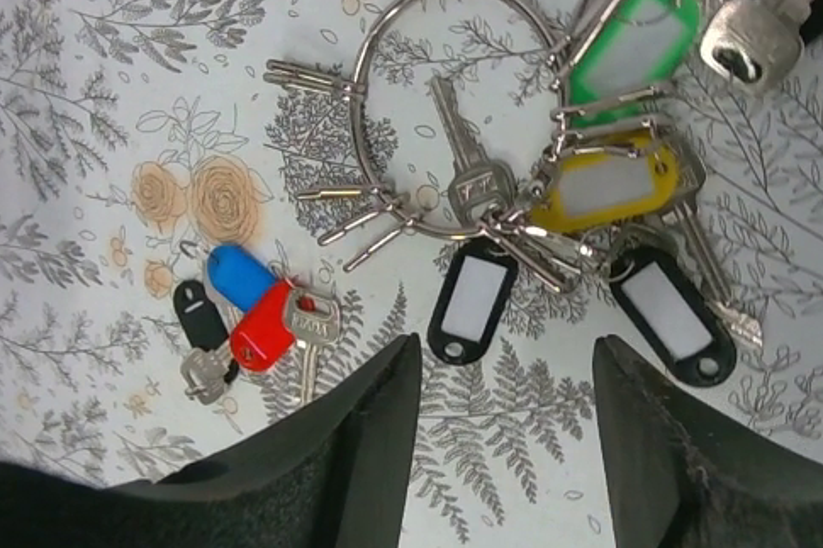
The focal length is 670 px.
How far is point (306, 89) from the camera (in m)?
0.236
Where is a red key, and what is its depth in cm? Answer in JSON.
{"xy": [262, 336], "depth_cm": 27.0}
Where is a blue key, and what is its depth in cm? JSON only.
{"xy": [240, 277], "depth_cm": 27.1}
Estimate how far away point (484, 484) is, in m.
0.246
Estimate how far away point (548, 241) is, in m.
0.216
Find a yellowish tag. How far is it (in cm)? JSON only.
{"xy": [601, 190], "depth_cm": 20.3}
